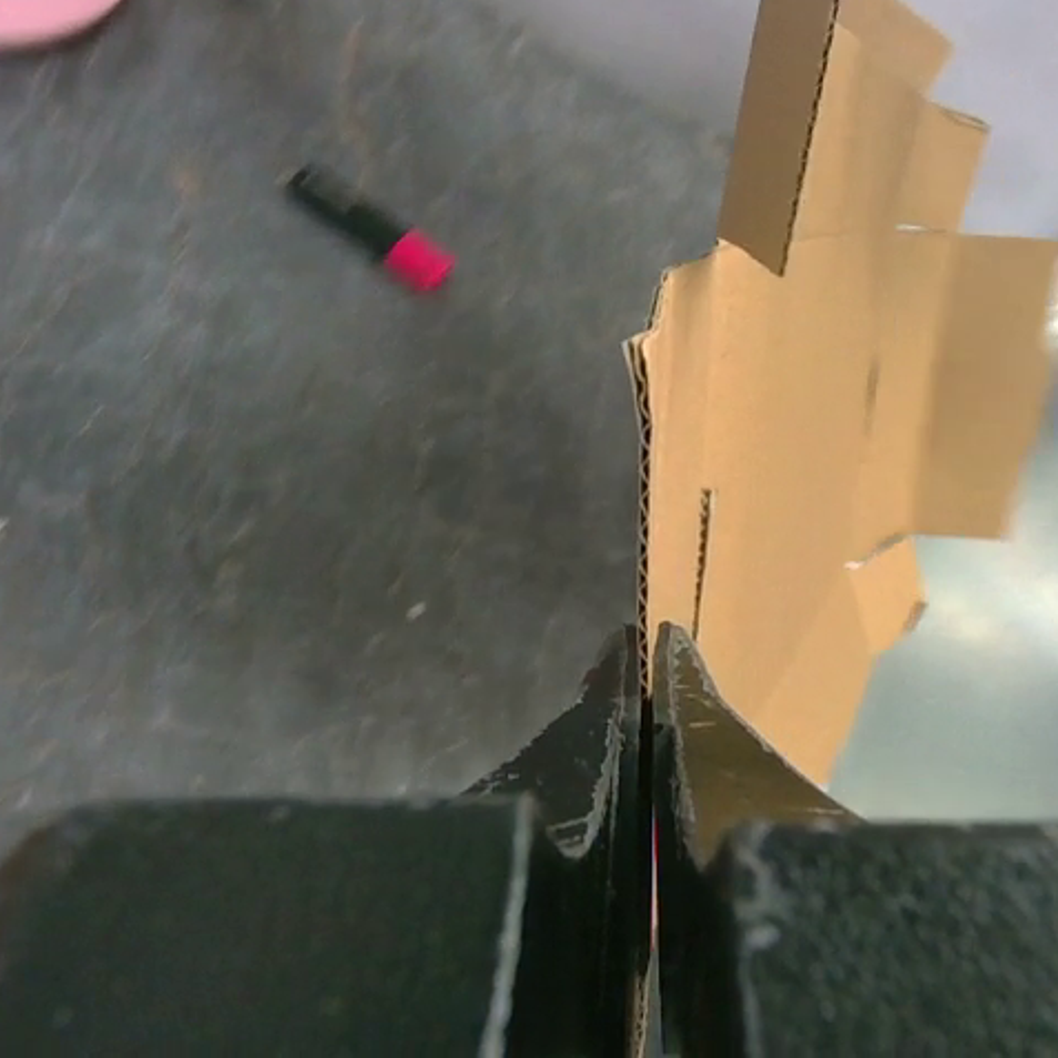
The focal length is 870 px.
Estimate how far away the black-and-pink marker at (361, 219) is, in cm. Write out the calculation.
Physical size ≈ 11.2 cm
Endpoints: (296, 171), (442, 280)
Size in pixels = √((442 − 296)² + (280 − 171)²) = 182 px
Distance from the camera = focal length × physical size ÷ size in pixels = 870 × 11.2 ÷ 182 = 53.5 cm
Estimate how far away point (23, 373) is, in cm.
44.1
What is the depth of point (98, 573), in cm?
42.8
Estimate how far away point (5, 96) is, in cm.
47.9
